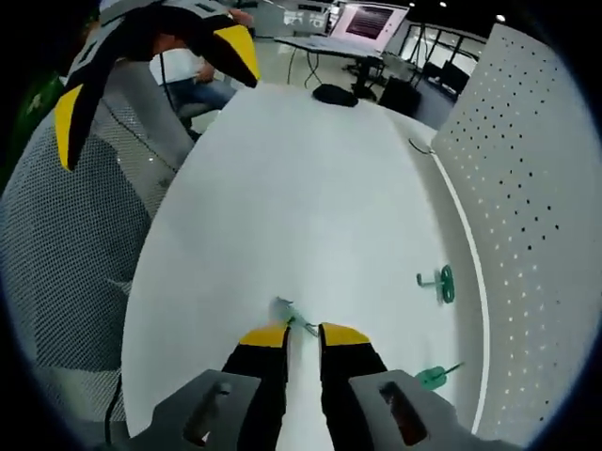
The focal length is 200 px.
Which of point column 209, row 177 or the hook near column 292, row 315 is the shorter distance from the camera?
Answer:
hook near column 292, row 315
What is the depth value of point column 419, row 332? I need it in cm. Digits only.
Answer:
15.9
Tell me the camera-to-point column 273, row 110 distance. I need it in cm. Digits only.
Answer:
30.5
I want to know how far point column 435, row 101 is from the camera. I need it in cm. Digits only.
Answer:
137.6
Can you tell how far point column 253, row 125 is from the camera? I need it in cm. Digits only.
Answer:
27.1
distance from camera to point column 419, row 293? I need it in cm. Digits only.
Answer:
18.0
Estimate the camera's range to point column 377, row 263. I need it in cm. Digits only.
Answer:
19.0
